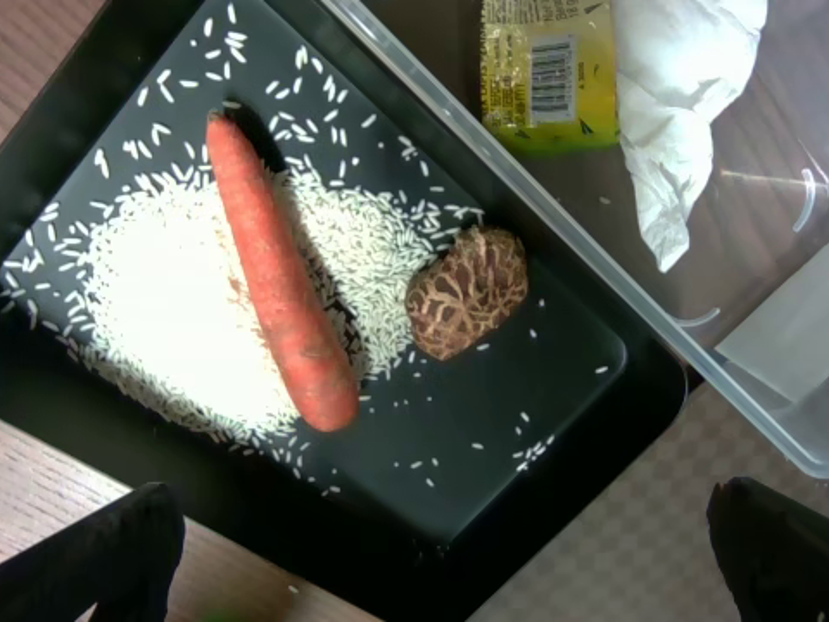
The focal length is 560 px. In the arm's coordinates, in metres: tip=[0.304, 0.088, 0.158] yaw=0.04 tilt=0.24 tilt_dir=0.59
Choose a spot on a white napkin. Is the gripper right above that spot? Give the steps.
White napkin: at (688, 40)
Going straight down, the gripper lands at: (369, 268)
Gap right in the picture ≈ 0.126 m
Gap up in the picture ≈ 0.093 m
Picture right, in the arm's axes = (cos(yaw), sin(yaw)) = (cos(0.04), sin(0.04)) = (0.999, 0.040)
Picture up, in the arm's axes = (-sin(yaw), cos(yaw)) = (-0.040, 0.999)
Move = gap right × picture right + gap up × picture up = 0.126 × (0.999, 0.040) + 0.093 × (-0.040, 0.999) = (0.122, 0.098) m
New position = tip + move = (0.304, 0.088) + (0.122, 0.098) = (0.426, 0.186) m
Length of the move = √(0.122² + 0.098²) = 0.156 m
Lined up (within 0.02 m)? 0.156 ≥ 0.02, so no
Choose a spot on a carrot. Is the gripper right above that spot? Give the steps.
Carrot: at (299, 336)
Going straight down, the gripper lands at: (369, 268)
Gap right in the picture ≈ -0.031 m
Gap up in the picture ≈ -0.020 m
Picture right, in the arm's axes = (cos(yaw), sin(yaw)) = (cos(0.04), sin(0.04)) = (0.999, 0.040)
Picture up, in the arm's axes = (-sin(yaw), cos(yaw)) = (-0.040, 0.999)
Move = gap right × picture right + gap up × picture up = -0.031 × (0.999, 0.040) + (-0.020) × (-0.040, 0.999) = (-0.030, -0.021) m
New position = tip + move = (0.304, 0.088) + (-0.030, -0.021) = (0.274, 0.067) m
Length of the move = √((-0.030)² + (-0.021)²) = 0.037 m
Lined up (within 0.02 m)? 0.037 ≥ 0.02, so no
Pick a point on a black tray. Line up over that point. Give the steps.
Black tray: at (411, 546)
Going straight down, the gripper lands at: (369, 268)
Gap right in the picture ≈ 0.018 m
Gap up in the picture ≈ -0.160 m
Picture right, in the arm's axes = (cos(yaw), sin(yaw)) = (cos(0.04), sin(0.04)) = (0.999, 0.040)
Picture up, in the arm's axes = (-sin(yaw), cos(yaw)) = (-0.040, 0.999)
Move = gap right × picture right + gap up × picture up = 0.018 × (0.999, 0.040) + (-0.160) × (-0.040, 0.999) = (0.024, -0.159) m
New position = tip + move = (0.304, 0.088) + (0.024, -0.159) = (0.328, -0.071) m
Length of the move = √(0.024² + (-0.159)²) = 0.161 m
Already lined up (within 0.02 m)? 0.161 ≥ 0.02, so no
